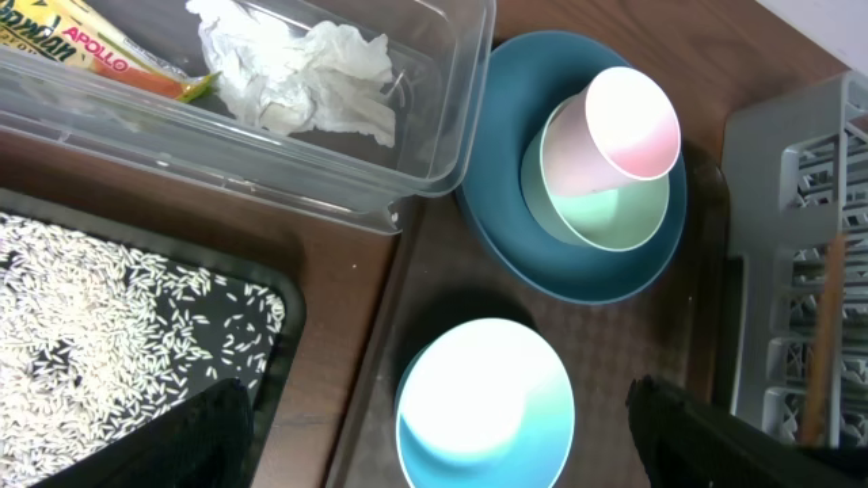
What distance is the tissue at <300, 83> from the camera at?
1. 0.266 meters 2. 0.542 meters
1.
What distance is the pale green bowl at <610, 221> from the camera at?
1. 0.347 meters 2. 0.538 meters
1.
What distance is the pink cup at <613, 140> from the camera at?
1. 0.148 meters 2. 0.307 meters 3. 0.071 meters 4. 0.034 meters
2.
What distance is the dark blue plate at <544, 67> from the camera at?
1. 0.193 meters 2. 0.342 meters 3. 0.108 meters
2.
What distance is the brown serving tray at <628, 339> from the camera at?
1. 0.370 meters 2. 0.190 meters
1.
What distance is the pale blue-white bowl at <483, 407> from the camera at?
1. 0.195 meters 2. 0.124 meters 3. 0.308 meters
3.
